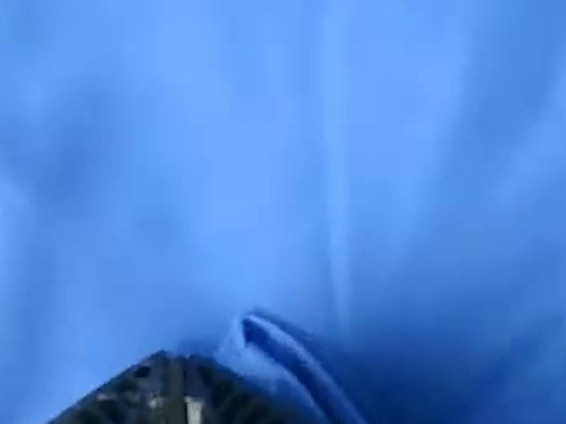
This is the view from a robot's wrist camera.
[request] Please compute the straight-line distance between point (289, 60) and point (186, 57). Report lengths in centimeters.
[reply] 1.6 centimeters
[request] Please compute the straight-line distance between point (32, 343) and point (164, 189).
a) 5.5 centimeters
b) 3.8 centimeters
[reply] b
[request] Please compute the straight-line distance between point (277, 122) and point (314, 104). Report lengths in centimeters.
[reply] 0.6 centimeters
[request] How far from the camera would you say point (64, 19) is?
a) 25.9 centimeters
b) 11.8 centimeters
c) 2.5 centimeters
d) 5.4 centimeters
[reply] b
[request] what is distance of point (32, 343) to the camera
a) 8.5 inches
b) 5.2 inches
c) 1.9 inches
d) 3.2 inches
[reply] b
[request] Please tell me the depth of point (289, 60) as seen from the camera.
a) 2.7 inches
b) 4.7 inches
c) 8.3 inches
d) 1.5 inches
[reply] b
